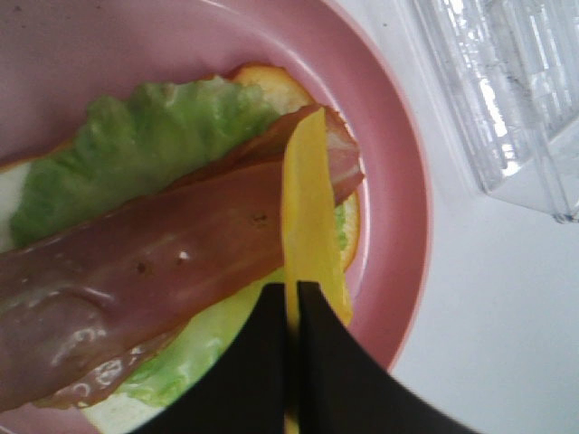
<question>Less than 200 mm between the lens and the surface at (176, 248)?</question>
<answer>Yes.</answer>
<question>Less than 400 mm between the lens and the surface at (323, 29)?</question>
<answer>Yes.</answer>
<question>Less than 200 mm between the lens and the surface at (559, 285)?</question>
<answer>No.</answer>
